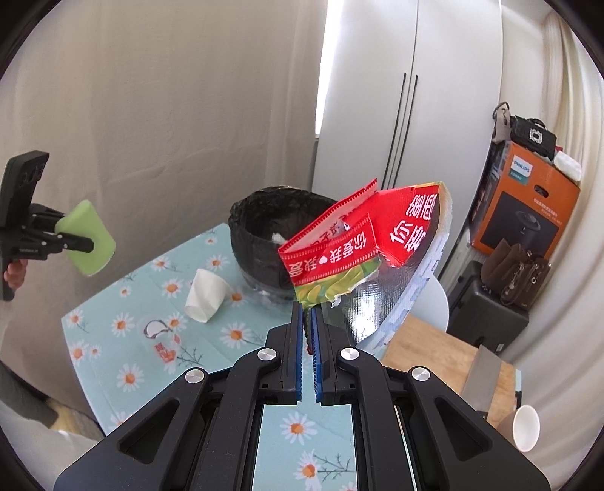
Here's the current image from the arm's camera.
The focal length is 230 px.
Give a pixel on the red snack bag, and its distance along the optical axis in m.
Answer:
(x=362, y=246), 0.132 metres
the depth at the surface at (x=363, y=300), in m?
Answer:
0.117 metres.
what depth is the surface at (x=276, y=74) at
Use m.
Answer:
0.835 metres.
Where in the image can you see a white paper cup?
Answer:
(x=206, y=295)
